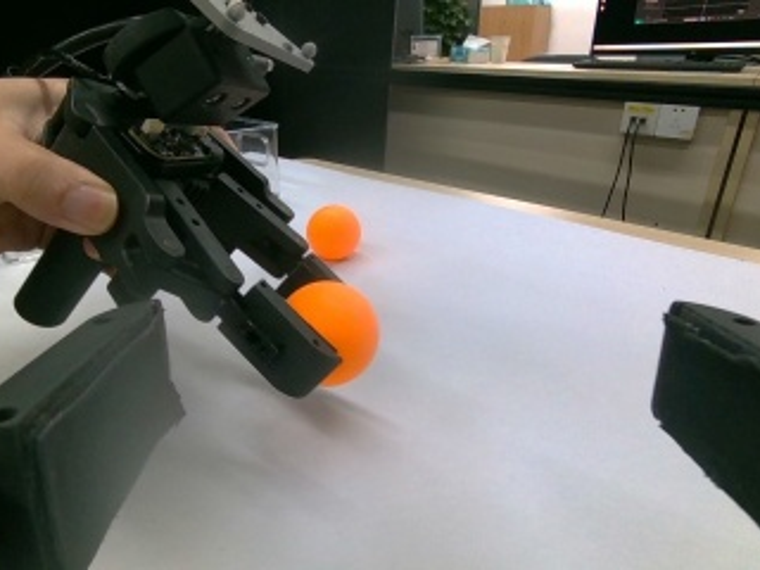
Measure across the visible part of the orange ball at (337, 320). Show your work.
Real size ≈ 3.6 cm
Endpoints: (320, 281), (359, 370)
Size in pixels = √((359 − 320)² + (370 − 281)²) = 97 px
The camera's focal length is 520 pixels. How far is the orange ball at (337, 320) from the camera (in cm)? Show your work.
Distance from the camera = focal length × real size ÷ size in pixels = 520 × 3.6 ÷ 97 = 19.3 cm
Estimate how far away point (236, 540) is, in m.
0.168
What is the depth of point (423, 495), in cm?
18.4
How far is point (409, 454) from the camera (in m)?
0.202
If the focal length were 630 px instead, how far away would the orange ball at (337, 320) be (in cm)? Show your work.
Distance from the camera = focal length × real size ÷ size in pixels = 630 × 3.6 ÷ 97 = 23.4 cm
